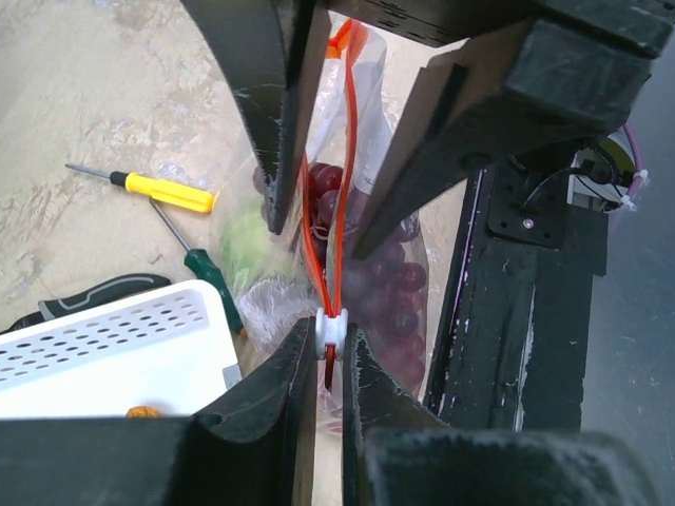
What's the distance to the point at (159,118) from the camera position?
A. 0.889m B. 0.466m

B.

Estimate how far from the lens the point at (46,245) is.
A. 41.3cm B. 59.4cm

A.

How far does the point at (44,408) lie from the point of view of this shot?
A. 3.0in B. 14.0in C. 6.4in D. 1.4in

B.

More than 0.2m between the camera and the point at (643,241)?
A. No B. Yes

B.

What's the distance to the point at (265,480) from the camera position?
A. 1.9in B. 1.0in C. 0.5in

A.

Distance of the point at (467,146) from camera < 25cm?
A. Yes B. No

A.

